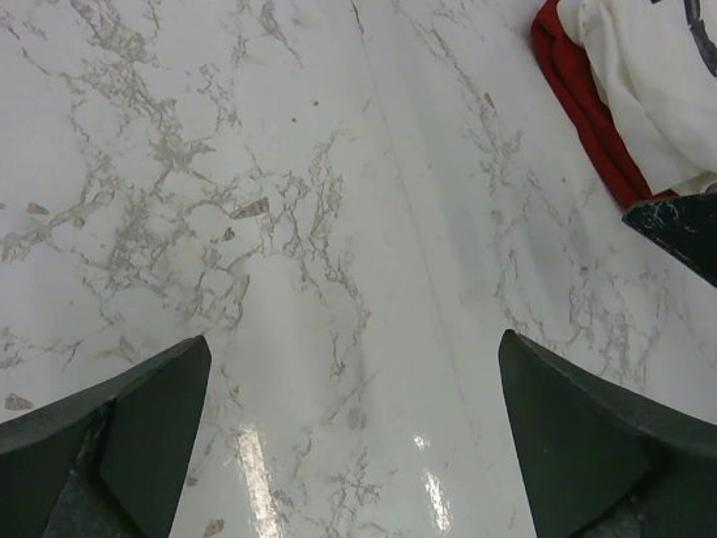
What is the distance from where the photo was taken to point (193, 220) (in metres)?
0.277

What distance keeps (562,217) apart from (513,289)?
0.096 m

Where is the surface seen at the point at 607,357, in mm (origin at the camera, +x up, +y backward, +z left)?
(-71, -409, -201)

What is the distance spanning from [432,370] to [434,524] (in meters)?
0.090

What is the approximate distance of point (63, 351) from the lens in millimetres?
230

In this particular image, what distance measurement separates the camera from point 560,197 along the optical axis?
1.434 feet

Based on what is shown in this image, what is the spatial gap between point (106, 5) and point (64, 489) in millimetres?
296

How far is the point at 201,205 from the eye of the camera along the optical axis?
0.925 ft

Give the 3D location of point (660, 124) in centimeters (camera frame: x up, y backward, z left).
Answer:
(12.6, -44.8, -26.4)

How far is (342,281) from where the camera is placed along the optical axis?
0.311 m

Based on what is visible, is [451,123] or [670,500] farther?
[451,123]

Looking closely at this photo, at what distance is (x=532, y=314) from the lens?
381 millimetres

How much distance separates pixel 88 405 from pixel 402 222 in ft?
0.895

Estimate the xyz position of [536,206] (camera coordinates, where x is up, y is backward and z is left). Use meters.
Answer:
(0.050, -0.418, -0.144)

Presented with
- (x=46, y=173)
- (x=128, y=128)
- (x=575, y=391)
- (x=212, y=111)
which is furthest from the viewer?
(x=212, y=111)

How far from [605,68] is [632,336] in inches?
9.34

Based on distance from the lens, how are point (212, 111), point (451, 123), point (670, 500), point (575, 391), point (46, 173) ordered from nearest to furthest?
point (670, 500) → point (575, 391) → point (46, 173) → point (212, 111) → point (451, 123)

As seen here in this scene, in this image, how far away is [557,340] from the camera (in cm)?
38.6

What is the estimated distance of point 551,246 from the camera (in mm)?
414

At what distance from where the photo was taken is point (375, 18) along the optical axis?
0.389 m

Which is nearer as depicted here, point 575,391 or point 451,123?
point 575,391

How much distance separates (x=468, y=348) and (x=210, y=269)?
6.92 inches

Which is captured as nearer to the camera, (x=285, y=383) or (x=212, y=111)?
(x=285, y=383)
